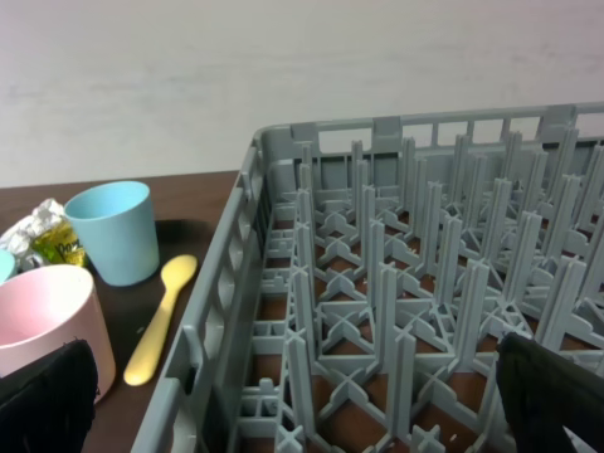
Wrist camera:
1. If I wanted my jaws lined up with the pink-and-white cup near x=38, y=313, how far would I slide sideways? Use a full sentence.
The left/right gap between the gripper fingers and the pink-and-white cup near x=38, y=313 measures 18.1 cm to the left.
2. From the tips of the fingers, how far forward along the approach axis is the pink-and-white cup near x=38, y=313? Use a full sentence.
Looking down the gripper's axis, the fingertips are behind the pink-and-white cup near x=38, y=313 by 16.6 cm.
